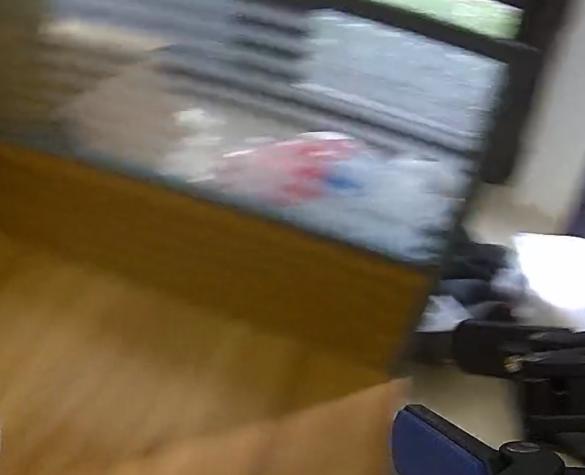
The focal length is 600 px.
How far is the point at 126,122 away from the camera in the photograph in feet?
1.883

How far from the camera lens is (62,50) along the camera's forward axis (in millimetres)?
548

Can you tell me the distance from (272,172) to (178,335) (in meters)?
0.199

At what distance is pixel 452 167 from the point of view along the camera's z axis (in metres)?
0.515

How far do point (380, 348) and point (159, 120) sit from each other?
321 millimetres

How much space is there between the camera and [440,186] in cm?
52.7

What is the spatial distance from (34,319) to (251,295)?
9.03 inches

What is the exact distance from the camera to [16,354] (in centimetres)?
54.1

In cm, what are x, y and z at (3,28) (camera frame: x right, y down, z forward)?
(-29.3, -22.0, 54.8)

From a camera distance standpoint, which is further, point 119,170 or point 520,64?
point 119,170

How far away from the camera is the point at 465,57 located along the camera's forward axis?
18.15 inches

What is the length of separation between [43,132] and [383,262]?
0.377m

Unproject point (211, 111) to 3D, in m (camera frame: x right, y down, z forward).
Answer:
(-0.074, -0.116, 0.547)

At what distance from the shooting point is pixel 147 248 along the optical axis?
2.075 ft

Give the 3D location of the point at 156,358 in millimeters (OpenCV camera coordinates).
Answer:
(-133, 121, 582)

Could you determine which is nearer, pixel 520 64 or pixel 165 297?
pixel 520 64

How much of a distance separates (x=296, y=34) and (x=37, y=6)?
0.263 meters

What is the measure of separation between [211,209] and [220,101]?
0.110m

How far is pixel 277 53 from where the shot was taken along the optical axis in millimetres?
505

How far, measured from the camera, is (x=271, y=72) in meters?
0.515

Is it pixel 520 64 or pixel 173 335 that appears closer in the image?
pixel 520 64
